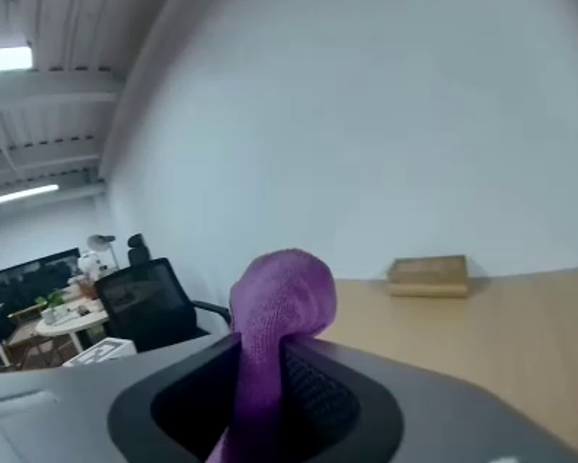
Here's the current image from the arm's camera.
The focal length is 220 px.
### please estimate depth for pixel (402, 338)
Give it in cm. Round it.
46 centimetres

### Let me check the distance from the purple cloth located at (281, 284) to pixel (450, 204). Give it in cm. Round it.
69 centimetres

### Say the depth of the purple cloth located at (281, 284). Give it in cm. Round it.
10 centimetres

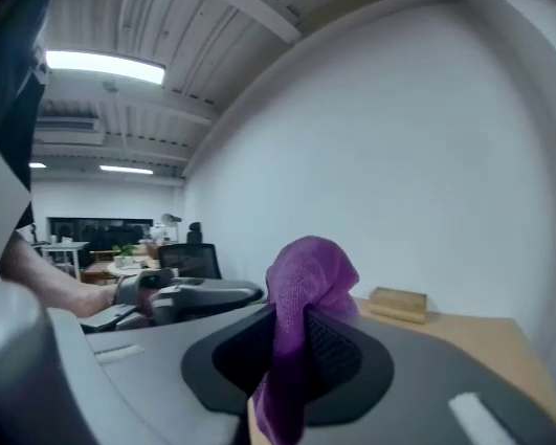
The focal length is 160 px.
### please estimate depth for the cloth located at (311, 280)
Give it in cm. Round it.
10 centimetres

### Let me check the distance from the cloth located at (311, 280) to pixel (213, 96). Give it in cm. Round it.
263 centimetres

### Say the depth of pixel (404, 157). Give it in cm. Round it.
53 centimetres

